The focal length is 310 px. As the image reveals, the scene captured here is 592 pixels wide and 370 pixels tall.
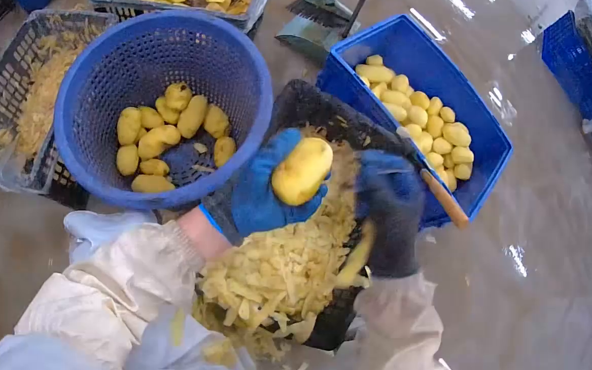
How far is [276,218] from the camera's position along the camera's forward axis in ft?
1.278

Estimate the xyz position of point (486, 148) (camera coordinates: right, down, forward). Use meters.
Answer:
(0.673, -0.129, 0.946)

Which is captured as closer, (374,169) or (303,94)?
(374,169)

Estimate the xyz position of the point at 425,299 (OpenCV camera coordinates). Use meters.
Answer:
(0.160, 0.136, 0.337)

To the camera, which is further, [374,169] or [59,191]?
[59,191]

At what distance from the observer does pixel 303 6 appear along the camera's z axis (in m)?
0.993

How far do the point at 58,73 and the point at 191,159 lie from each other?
548 millimetres

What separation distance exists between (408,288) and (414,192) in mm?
115

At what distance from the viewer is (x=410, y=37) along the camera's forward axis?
3.118ft

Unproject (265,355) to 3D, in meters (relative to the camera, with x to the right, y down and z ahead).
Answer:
(-0.076, 0.483, 0.785)

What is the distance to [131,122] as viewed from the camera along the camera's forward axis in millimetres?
781

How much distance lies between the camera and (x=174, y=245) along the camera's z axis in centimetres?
31.4

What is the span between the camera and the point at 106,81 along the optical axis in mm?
637

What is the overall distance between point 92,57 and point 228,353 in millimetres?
682

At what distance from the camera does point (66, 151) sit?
465 millimetres

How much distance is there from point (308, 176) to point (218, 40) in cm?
45.3

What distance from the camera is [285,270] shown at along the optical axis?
0.645 meters

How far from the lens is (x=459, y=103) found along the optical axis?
3.265 ft

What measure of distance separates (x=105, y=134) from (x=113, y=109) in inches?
2.98

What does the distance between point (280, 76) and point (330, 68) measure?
0.748 ft
